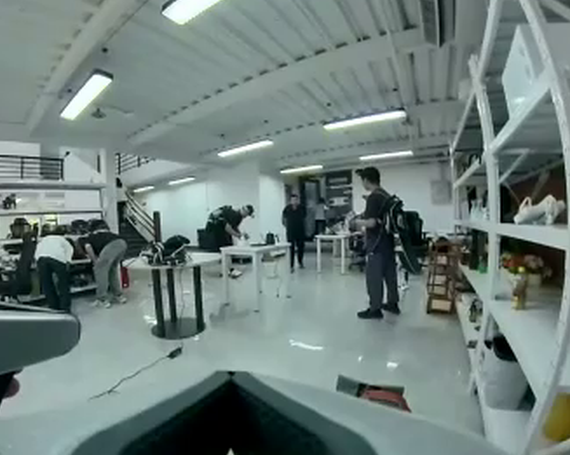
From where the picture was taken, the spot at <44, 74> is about 193 cm away.
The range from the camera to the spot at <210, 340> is 218 cm.
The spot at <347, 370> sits 174 cm from the camera.
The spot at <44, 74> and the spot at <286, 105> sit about 336 cm from each other.
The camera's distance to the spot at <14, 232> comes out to 260 cm.
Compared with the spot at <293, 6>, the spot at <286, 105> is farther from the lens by 209 cm.
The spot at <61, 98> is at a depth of 238 cm.
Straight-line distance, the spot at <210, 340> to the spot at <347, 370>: 121 cm.
